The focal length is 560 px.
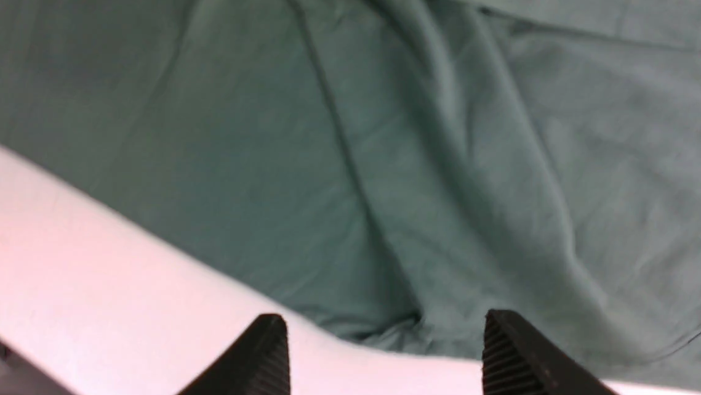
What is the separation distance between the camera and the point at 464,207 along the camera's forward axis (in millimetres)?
330

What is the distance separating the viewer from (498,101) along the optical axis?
13.15 inches

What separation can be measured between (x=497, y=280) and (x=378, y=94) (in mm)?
133

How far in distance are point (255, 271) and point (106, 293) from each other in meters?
0.095

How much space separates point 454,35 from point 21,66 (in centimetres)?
28.2

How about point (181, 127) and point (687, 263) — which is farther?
point (181, 127)

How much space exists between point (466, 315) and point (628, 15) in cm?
20.2

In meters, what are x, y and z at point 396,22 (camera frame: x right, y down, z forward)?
(0.028, -0.108, 0.347)

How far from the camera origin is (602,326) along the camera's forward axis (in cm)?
31.1

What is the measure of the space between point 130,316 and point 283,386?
271 mm

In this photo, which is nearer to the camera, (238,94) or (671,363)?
(671,363)

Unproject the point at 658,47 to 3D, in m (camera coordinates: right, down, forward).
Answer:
(0.181, -0.088, 0.325)

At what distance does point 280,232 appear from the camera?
0.343 m

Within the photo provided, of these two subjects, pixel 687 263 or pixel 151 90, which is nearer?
pixel 687 263

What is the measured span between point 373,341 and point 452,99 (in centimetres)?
15.3

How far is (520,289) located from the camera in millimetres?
320

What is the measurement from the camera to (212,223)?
0.348m

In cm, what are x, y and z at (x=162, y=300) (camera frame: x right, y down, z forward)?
(-11.6, 6.3, 34.8)

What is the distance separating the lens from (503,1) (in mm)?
339

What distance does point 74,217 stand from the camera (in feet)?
1.183

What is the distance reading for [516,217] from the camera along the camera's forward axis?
326 millimetres
